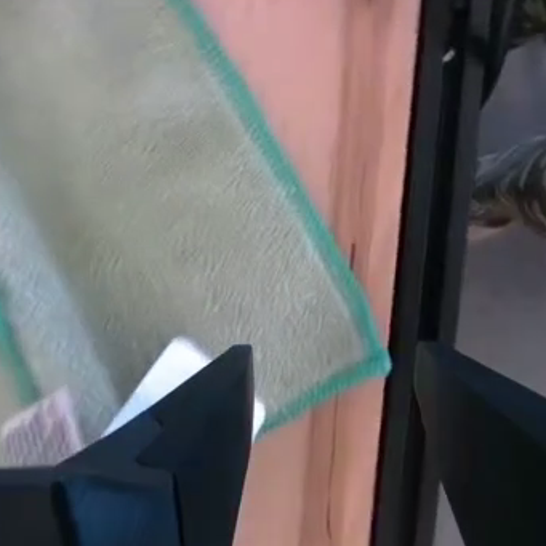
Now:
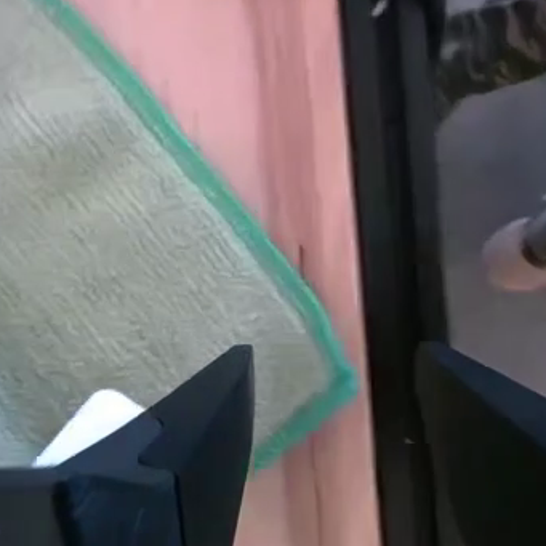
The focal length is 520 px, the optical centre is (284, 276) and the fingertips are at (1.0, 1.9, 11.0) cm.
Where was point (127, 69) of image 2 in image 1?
[233, 68]
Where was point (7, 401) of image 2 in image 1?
[107, 336]
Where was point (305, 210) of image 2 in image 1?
[362, 211]
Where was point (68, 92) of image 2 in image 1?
[181, 84]
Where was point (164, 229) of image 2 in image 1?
[246, 215]
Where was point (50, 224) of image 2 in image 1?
[154, 198]
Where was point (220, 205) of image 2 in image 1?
[294, 201]
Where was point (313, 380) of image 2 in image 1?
[348, 353]
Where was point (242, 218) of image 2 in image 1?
[310, 214]
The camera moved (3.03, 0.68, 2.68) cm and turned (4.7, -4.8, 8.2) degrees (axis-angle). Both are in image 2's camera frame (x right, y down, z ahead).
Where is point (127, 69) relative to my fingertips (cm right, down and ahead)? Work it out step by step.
Match in image 1: (233, 68)
Lens distortion: small
Corrected for the turn = (233, 68) rotated by (-4.7, 4.8, -8.2) degrees = (252, 123)
Parallax in x = 252 - 127 = 125 px
Pixels from centre = 252 - 284 = -32 px
Depth = (focal length × move right - pixels from centre × move ahead) / parallax = (520 × 3.03 - (-32) × 2.68) / 125 = (1575.6 - (-85.76)) / 125 = 1661.36 / 125 = 13.3 cm
Right of the camera = (x - centre x) × depth / focal length = (127 - 284) × 13.3 / 520 = -4.0 cm
Down from the camera = (y - centre y) × depth / focal length = (69 - 276) × 13.3 / 520 = -5.3 cm
Offset = (right, down, depth) - fingertips = (-4.0, -5.3, 13.3) - (1.0, 1.9, 11.0) = (-5.0, -7.2, 2.3) cm
Between the fingers? no
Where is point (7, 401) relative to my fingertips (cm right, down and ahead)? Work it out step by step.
Match in image 1: (107, 336)
Lens distortion: small
Corrected for the turn = (107, 336) rotated by (-4.7, 4.8, -8.2) degrees = (165, 399)
Parallax in x = 165 - 7 = 158 px
Pixels from centre = 165 - 284 = -119 px
Depth = (focal length × move right - pixels from centre × move ahead) / parallax = (520 × 3.03 - (-119) × 2.68) / 158 = (1575.6 - (-318.92)) / 158 = 1894.52 / 158 = 12.0 cm
Right of the camera = (x - centre x) × depth / focal length = (7 - 284) × 12.0 / 520 = -6.4 cm
Down from the camera = (y - centre y) × depth / focal length = (401 - 276) × 12.0 / 520 = 2.9 cm
Offset = (right, down, depth) - fingertips = (-6.4, 2.9, 12.0) - (1.0, 1.9, 11.0) = (-7.4, 1.0, 1.0) cm
Between the fingers? no
